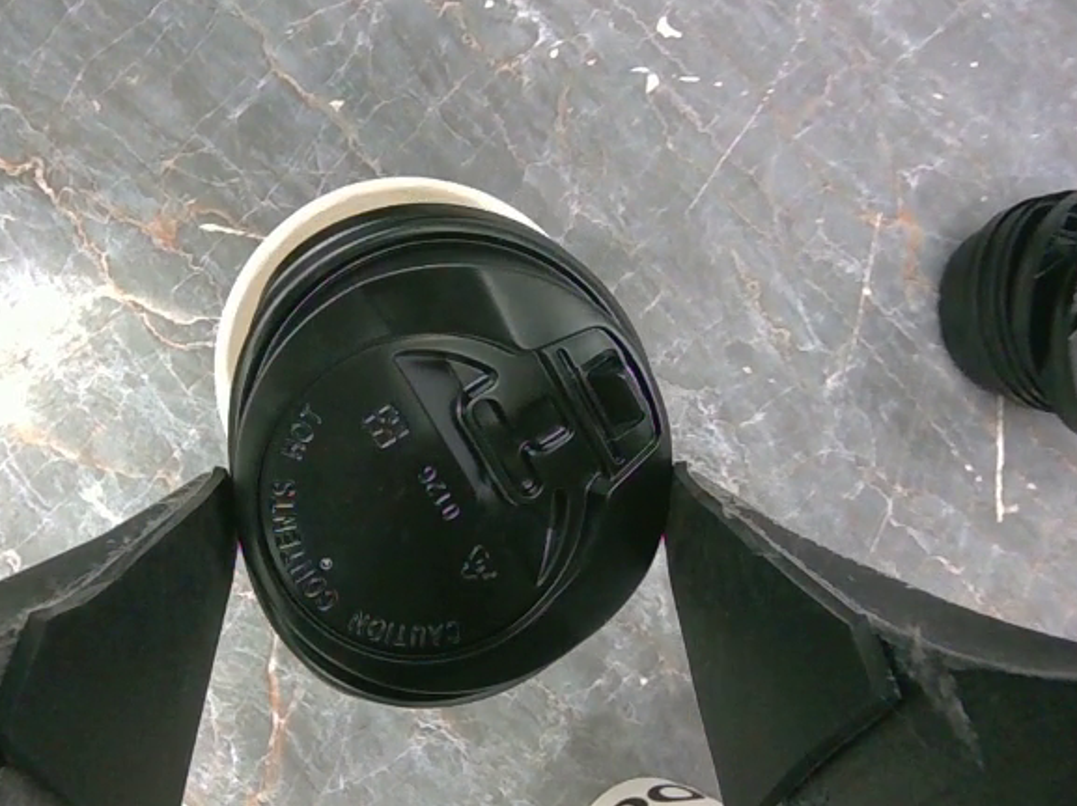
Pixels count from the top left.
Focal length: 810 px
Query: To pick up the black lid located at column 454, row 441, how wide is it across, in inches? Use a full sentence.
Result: Edge to edge, the black lid located at column 454, row 441 spans 3.0 inches.
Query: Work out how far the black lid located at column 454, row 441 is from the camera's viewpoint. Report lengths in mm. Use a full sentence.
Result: The black lid located at column 454, row 441 is at a depth of 138 millimetres.
